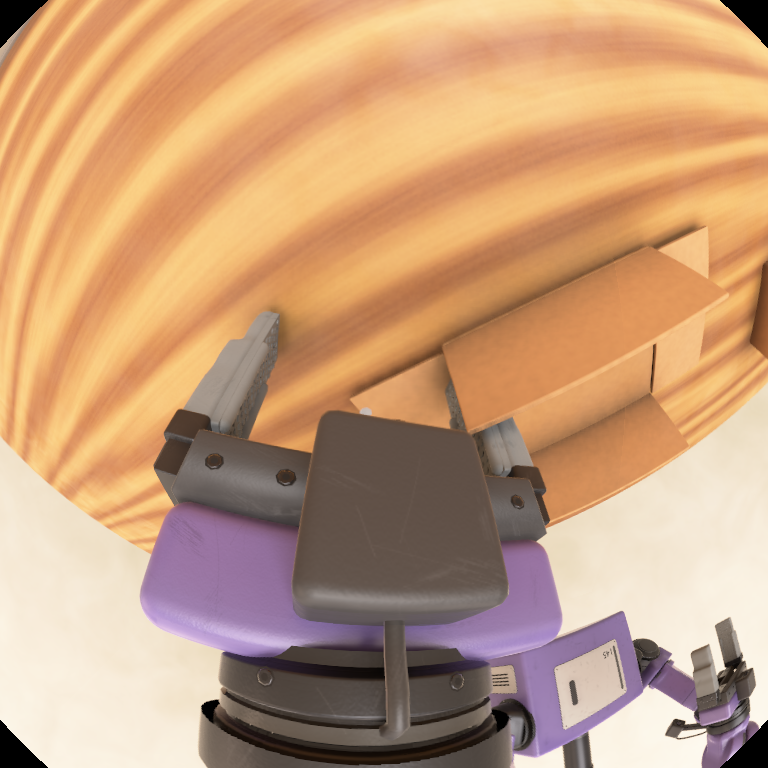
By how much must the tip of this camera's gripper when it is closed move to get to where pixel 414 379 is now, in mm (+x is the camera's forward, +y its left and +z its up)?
(10, -25, -13)

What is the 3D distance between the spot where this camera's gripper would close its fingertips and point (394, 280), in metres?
0.04

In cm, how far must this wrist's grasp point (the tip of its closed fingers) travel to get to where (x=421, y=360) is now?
3.0

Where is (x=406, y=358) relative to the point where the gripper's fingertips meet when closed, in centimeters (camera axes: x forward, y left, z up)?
(0.8, -2.0, -0.2)

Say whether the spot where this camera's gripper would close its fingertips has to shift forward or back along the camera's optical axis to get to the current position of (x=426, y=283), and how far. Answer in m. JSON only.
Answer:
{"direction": "back", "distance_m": 0.018}

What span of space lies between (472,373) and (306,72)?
0.15 metres

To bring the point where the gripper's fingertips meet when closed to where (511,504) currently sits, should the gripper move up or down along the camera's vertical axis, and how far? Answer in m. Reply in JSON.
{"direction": "down", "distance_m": 0.048}

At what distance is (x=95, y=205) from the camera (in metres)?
0.09

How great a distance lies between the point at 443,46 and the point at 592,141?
0.08 m

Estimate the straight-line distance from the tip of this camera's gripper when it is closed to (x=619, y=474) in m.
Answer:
0.19

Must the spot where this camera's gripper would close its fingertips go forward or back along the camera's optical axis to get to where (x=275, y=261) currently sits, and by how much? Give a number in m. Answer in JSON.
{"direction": "back", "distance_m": 0.029}

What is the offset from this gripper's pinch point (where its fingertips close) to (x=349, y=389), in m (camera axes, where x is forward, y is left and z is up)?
(0.020, 0.012, -0.018)

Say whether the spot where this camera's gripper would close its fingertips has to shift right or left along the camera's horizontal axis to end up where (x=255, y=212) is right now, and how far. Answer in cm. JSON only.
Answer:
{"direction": "left", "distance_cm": 4.9}

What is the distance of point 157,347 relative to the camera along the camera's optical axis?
0.496ft

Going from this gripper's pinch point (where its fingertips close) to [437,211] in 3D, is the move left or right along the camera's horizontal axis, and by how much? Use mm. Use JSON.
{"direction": "right", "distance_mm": 31}

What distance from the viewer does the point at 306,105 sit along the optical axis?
3.35 inches

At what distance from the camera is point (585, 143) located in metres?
0.09

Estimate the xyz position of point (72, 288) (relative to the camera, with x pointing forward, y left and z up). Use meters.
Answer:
(0.117, 0.200, 0.061)

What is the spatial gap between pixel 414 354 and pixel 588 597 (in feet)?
5.78

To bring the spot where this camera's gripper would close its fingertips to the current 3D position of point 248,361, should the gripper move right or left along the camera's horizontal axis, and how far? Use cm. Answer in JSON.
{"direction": "left", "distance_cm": 4.3}
